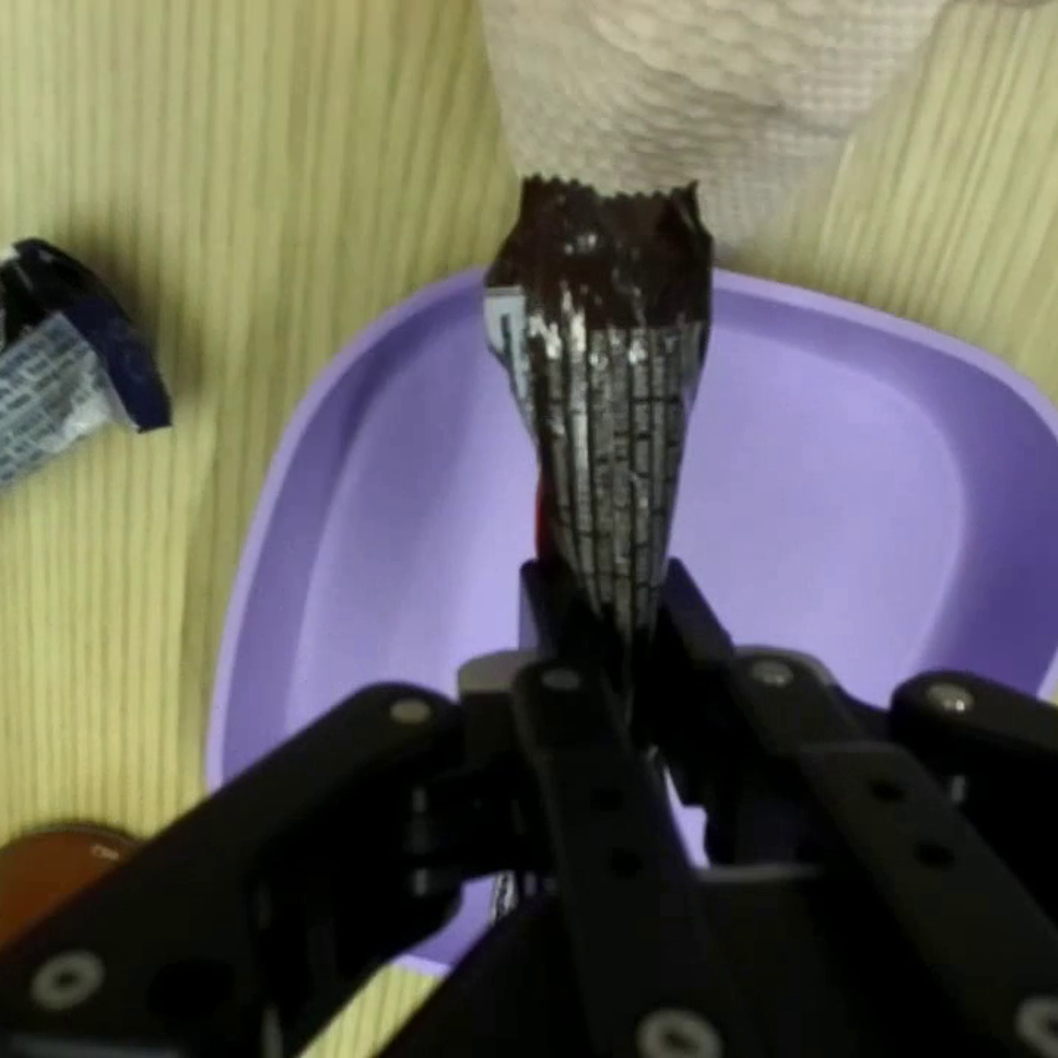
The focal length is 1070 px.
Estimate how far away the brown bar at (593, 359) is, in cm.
14.3
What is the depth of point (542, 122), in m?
0.196
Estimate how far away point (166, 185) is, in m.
0.223
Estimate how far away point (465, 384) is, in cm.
23.9
